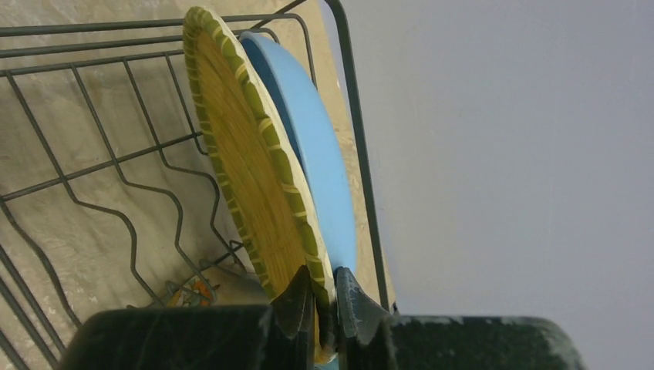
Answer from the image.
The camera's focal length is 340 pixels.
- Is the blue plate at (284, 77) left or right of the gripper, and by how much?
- Left by 1.7 cm
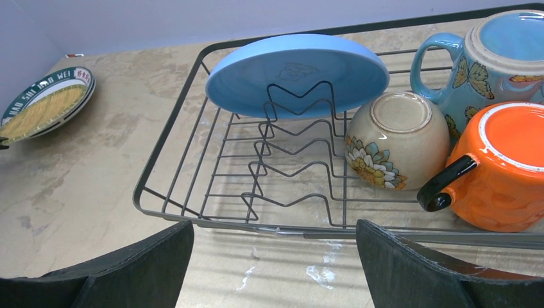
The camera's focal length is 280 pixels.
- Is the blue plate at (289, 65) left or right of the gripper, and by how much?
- Right by 1.9 cm
